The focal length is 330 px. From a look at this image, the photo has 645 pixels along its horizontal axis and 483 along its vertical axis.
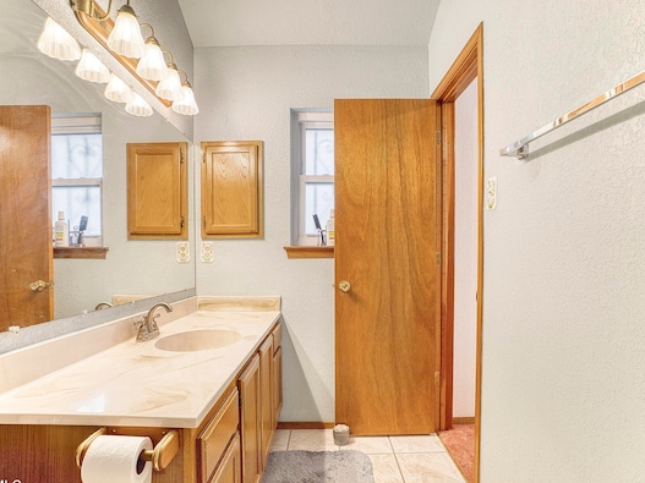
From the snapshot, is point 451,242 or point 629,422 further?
point 451,242

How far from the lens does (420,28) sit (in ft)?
6.99

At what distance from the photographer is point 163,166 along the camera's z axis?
1.85 meters

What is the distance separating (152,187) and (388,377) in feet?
5.76

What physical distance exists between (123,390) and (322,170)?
1832 millimetres

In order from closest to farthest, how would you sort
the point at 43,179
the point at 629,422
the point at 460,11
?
1. the point at 629,422
2. the point at 43,179
3. the point at 460,11

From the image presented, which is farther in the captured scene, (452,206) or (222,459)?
(452,206)

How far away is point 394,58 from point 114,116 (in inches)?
68.0

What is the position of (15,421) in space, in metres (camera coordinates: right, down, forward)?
(-0.75, 0.44, 0.81)

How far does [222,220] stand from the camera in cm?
220

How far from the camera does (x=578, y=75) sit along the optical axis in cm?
88

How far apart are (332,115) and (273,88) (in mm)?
436

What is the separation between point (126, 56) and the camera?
1502mm

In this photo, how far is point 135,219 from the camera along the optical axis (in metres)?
1.59

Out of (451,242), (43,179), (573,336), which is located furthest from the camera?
(451,242)

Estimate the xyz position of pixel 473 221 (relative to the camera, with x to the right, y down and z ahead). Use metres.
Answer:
(1.04, -0.13, 2.25)

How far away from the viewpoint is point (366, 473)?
170 cm

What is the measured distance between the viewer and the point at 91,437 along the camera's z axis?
755 millimetres

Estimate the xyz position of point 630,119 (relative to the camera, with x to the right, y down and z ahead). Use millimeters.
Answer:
(683, -270, 722)

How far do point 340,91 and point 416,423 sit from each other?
7.31 ft

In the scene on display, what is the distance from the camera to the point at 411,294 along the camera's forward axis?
2.06 m

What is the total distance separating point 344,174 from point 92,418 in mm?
1692

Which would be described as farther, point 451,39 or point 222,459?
point 451,39
